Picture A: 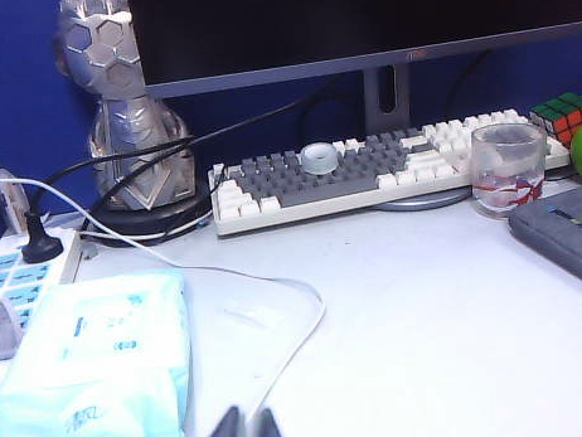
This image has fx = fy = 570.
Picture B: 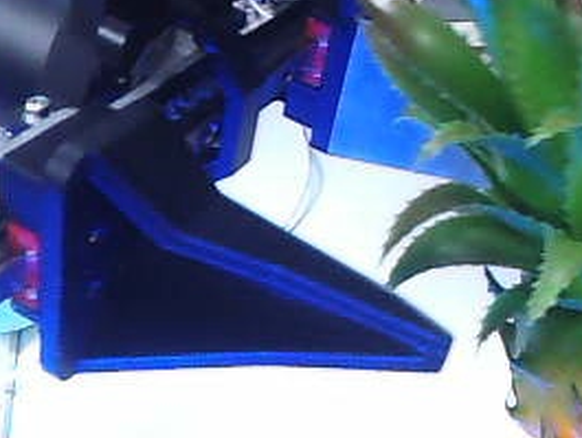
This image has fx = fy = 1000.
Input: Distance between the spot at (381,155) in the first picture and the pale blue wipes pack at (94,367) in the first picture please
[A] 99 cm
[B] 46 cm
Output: B
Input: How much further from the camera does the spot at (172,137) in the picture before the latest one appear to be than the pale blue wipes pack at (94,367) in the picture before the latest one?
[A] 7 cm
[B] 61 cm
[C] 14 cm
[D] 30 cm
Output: D
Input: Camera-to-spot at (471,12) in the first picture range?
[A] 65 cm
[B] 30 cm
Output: A
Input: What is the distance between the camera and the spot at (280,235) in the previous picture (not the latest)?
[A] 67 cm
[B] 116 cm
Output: A
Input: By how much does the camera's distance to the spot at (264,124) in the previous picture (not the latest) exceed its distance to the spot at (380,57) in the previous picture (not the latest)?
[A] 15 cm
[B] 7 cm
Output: A
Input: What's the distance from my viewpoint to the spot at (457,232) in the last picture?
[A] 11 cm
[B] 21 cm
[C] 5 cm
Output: B
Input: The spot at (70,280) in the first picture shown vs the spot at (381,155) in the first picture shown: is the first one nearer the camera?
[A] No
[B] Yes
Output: B
